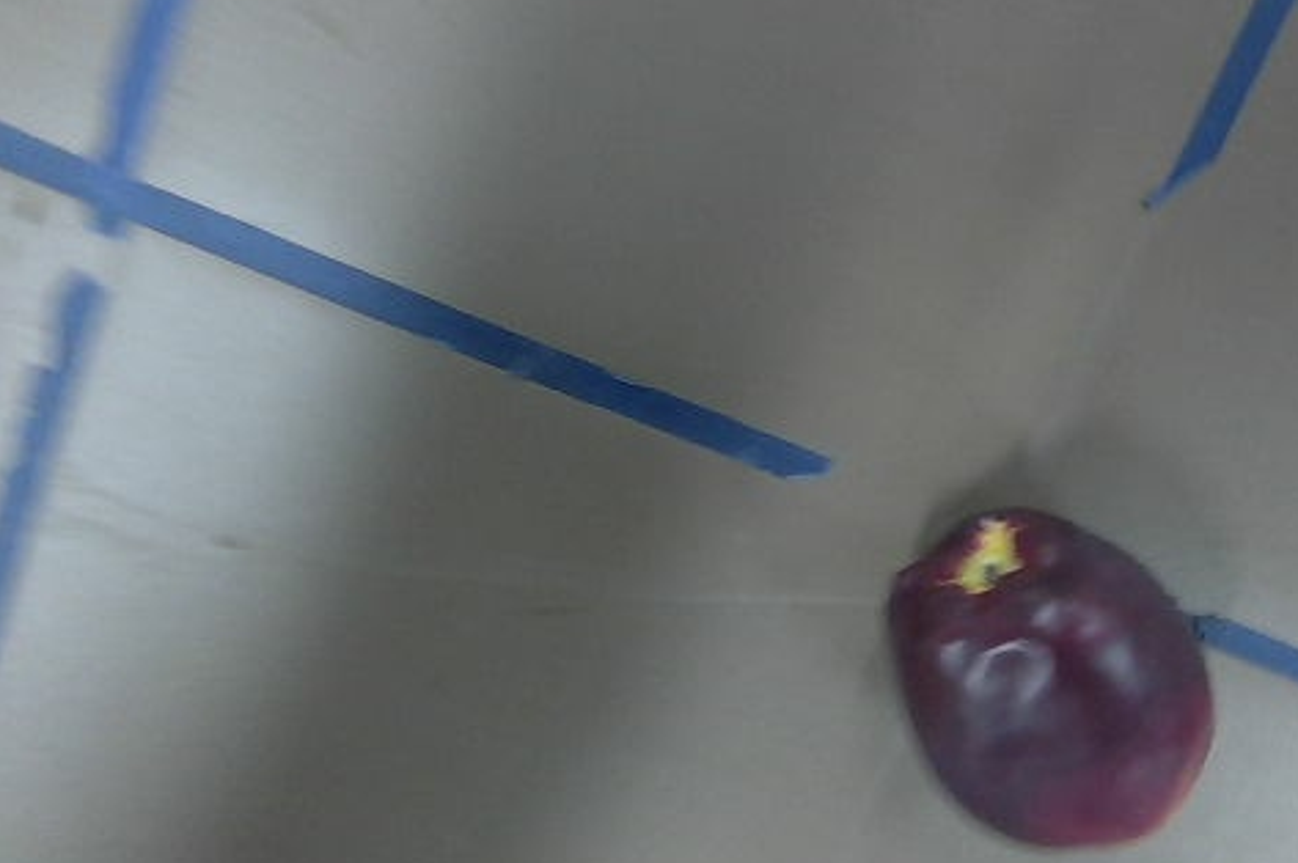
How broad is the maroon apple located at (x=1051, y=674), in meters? 0.078
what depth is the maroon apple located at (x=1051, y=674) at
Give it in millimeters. 320
